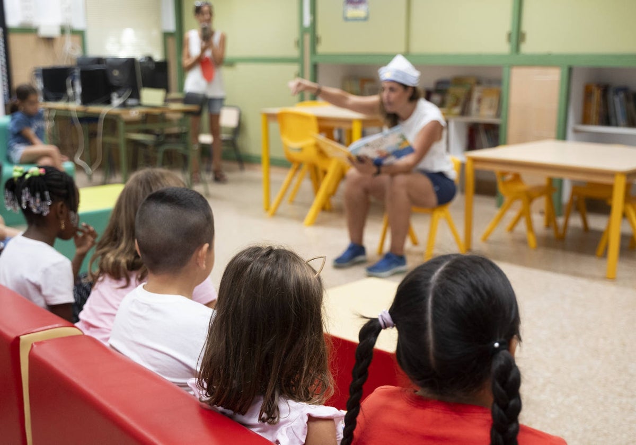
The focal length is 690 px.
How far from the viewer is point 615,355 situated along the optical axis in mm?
2754

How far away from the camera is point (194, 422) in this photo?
1011 mm

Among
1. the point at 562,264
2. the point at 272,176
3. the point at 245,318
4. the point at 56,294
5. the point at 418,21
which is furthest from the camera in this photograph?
the point at 272,176

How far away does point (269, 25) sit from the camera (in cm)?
711

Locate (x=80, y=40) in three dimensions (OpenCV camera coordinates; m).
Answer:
(-2.54, -1.95, 7.39)

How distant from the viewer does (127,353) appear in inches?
54.6

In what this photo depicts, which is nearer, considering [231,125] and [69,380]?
[69,380]

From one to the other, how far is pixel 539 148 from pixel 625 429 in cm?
250

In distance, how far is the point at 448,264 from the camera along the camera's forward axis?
1.01 meters

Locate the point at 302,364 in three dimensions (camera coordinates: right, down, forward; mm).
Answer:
(-25, 224, 1094)

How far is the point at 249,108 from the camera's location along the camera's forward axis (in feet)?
24.4

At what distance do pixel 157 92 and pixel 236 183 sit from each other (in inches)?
45.5

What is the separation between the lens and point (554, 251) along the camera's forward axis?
427 cm

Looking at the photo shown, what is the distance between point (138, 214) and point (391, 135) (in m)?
2.29

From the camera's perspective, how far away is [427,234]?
473 centimetres

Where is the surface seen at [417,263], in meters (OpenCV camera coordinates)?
(0.58, 0.24, 4.05)

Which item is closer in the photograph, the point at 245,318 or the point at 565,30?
the point at 245,318

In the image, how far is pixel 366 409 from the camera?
1063mm

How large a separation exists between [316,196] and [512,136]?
1.62 metres

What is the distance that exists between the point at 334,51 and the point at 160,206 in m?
5.15

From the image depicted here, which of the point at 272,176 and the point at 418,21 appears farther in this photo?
the point at 272,176

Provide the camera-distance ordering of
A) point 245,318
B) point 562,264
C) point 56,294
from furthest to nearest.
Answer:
1. point 562,264
2. point 56,294
3. point 245,318

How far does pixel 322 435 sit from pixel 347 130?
14.9 feet
